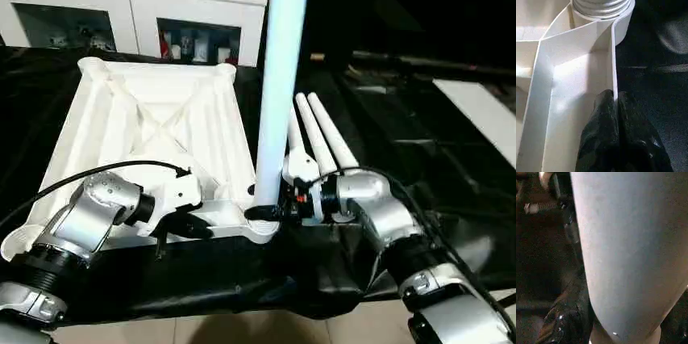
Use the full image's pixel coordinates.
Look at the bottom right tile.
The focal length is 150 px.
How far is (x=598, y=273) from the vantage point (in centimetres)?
6.0

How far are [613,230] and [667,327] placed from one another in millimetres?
65

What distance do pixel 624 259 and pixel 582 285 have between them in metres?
0.045

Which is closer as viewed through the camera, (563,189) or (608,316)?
(608,316)

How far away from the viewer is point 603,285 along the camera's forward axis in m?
0.062

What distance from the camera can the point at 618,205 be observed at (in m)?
0.040

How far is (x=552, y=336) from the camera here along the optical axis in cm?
6.3

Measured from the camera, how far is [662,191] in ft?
0.113

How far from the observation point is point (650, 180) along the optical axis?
34mm

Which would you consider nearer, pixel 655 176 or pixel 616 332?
pixel 655 176

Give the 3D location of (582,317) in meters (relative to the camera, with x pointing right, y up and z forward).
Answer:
(-0.010, -0.030, 0.075)

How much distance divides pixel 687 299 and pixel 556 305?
68 millimetres

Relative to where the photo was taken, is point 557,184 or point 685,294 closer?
point 685,294

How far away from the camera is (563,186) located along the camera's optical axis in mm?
180

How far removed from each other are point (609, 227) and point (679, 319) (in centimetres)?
6.1

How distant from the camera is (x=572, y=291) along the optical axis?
0.082 metres

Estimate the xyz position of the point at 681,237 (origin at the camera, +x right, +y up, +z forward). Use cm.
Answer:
(2.4, 0.6, 4.2)
